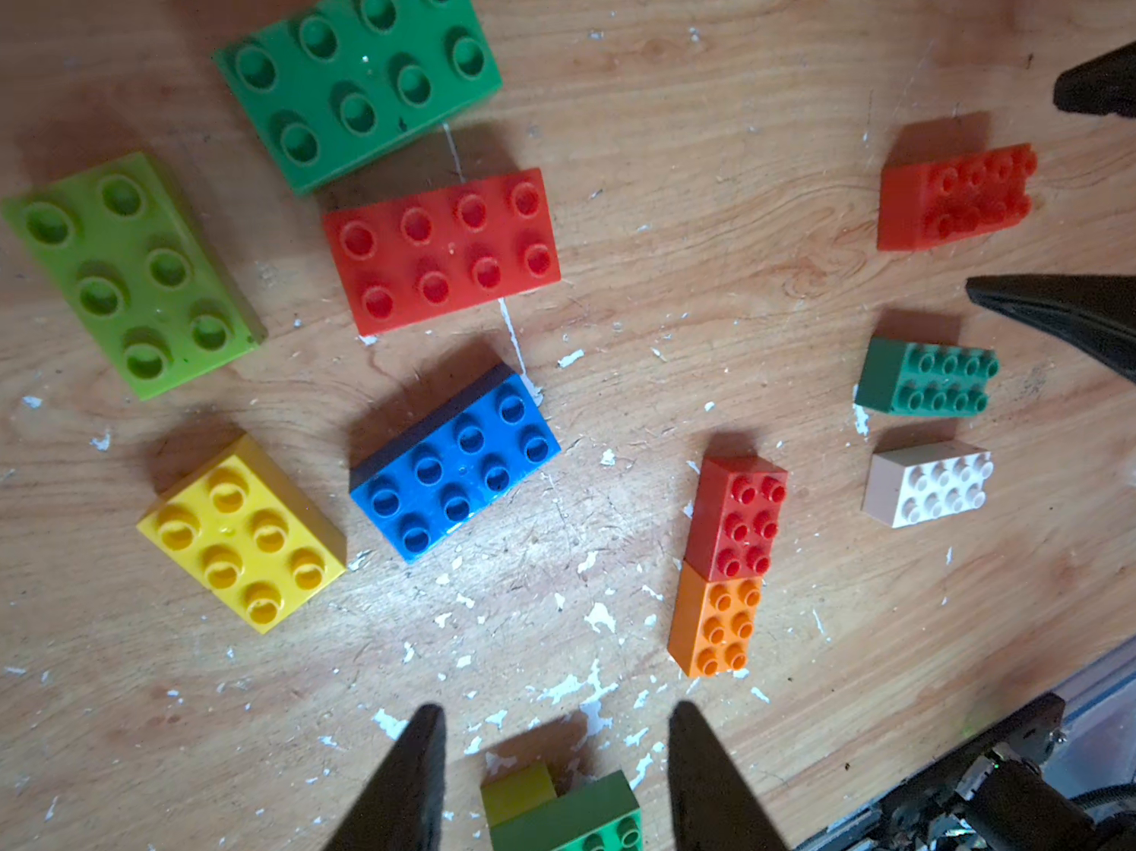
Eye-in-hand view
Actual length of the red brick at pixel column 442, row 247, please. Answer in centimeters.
Approx. 6.3 cm
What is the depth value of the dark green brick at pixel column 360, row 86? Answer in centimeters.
Approx. 12.9 cm
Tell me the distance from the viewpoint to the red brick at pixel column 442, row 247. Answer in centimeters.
Approx. 14.7 cm
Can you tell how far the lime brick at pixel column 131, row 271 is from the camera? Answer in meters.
Approx. 0.124 m
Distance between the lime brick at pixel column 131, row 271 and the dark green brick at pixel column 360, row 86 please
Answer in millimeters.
Approx. 70 mm
